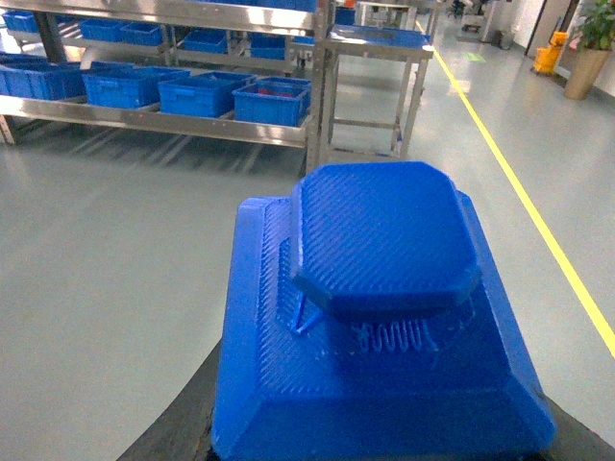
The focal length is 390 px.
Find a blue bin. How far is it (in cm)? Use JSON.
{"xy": [272, 103], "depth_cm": 202.4}
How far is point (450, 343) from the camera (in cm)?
6.1
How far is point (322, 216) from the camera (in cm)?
6.3
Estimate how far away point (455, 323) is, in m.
0.062
